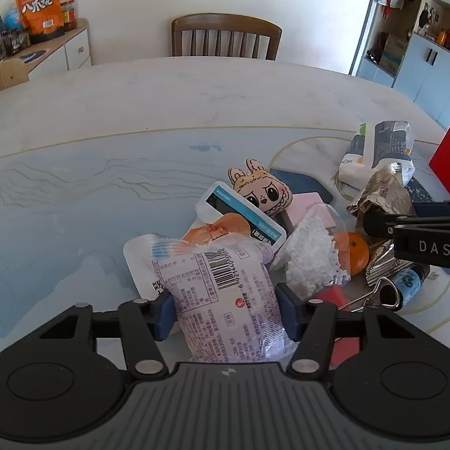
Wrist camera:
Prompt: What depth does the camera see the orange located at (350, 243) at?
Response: It's about 0.190 metres away.

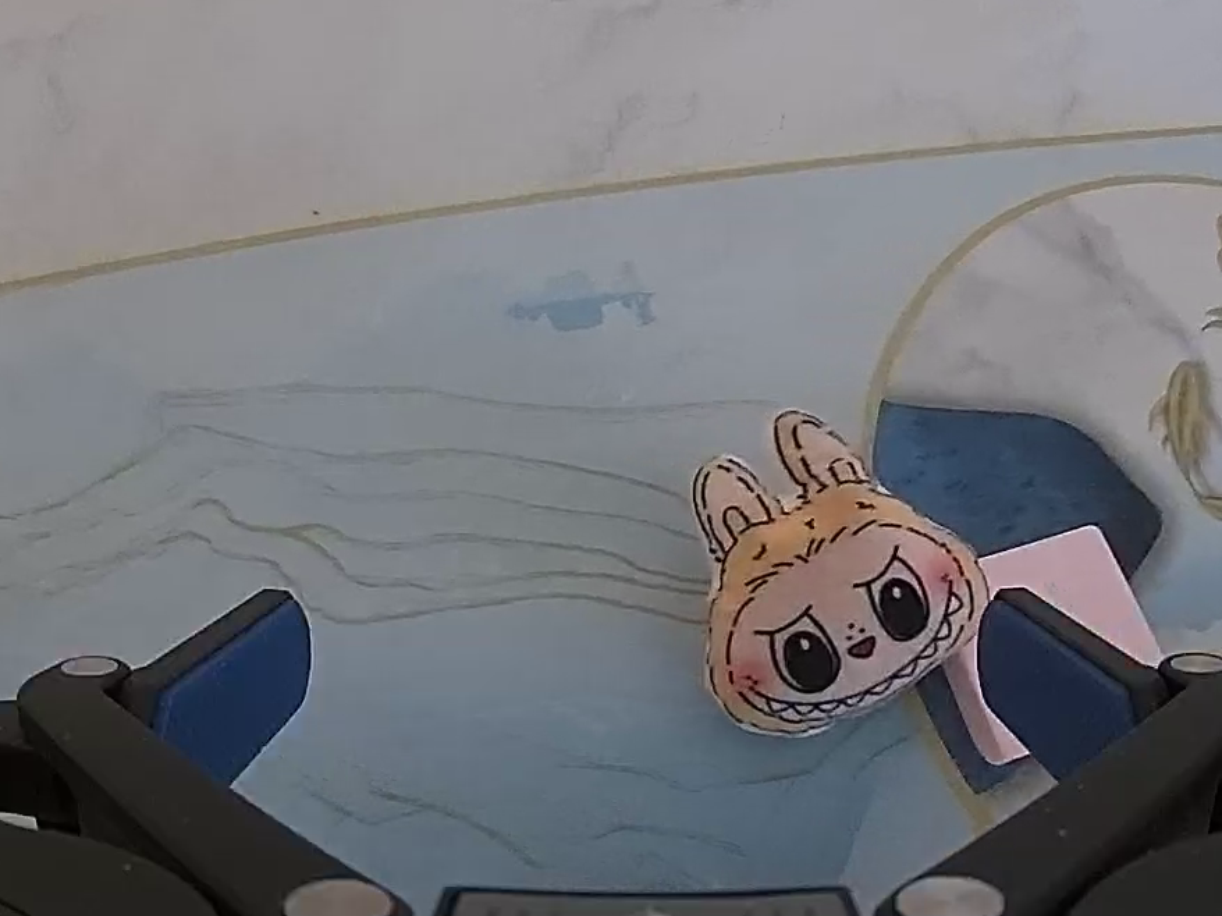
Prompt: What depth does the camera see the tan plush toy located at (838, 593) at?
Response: It's about 0.178 metres away.

